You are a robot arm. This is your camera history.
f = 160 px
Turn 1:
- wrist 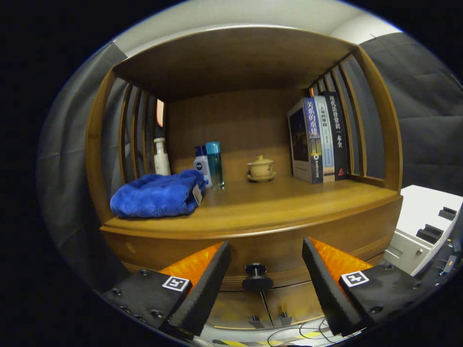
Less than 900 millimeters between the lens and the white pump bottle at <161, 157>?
yes

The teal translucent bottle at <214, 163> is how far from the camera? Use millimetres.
It's roughly 442 millimeters from the lens.

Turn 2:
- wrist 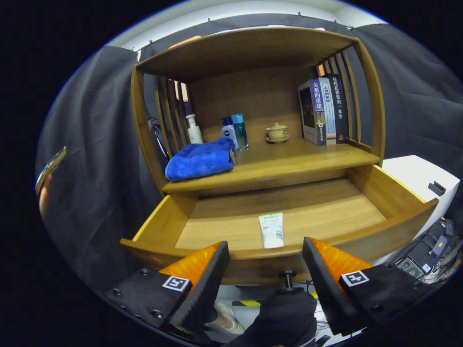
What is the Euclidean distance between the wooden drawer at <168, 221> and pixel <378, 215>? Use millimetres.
Straight line: 487 millimeters.

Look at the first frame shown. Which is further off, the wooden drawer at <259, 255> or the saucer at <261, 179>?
The saucer is the farther one.

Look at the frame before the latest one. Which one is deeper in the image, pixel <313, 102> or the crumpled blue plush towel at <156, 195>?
Pixel <313, 102> is farther.

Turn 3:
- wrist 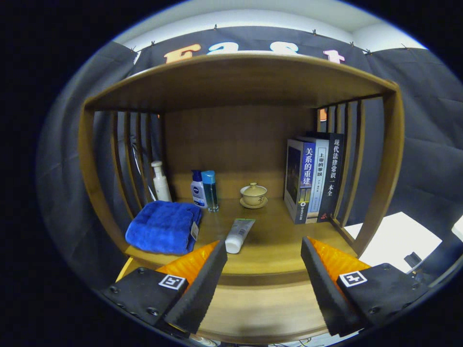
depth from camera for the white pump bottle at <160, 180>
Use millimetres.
Estimated at 459 millimeters.

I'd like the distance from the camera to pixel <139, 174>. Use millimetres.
Maybe 409 millimeters.

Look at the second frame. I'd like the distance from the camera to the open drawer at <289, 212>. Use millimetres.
It's 342 millimeters away.

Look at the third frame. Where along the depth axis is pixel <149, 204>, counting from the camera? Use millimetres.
Looks like 389 millimeters.

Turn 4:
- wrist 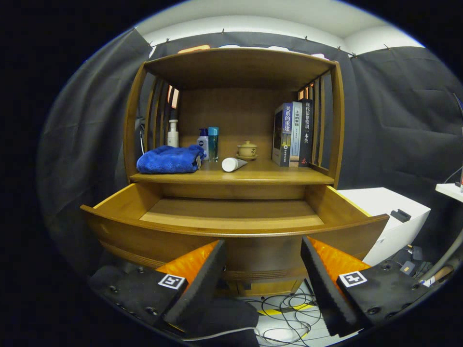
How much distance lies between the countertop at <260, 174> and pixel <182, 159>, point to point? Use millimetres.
It comes to 197 millimeters.

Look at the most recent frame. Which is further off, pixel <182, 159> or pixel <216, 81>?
Pixel <216, 81> is further away.

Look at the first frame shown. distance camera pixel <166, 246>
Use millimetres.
Roughly 197 millimeters from the viewpoint.

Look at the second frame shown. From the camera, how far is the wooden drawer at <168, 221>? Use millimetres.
The depth is 338 millimeters.

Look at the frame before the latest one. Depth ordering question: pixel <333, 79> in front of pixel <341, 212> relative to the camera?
yes

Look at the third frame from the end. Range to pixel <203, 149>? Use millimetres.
Around 436 millimeters.

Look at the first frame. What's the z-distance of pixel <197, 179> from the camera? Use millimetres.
Looks like 354 millimeters.

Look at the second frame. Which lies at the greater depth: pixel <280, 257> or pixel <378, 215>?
Looks like pixel <378, 215>.

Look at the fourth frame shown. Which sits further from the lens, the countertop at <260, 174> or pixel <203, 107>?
Pixel <203, 107> is further away.

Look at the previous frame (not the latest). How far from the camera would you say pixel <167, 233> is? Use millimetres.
Estimated at 297 millimeters.

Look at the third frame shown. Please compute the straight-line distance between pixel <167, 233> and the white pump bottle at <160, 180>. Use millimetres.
Roughly 215 millimeters in a straight line.

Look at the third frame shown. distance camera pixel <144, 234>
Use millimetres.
Looks like 292 millimeters.

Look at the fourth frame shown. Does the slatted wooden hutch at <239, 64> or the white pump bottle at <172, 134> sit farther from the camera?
That's the white pump bottle.

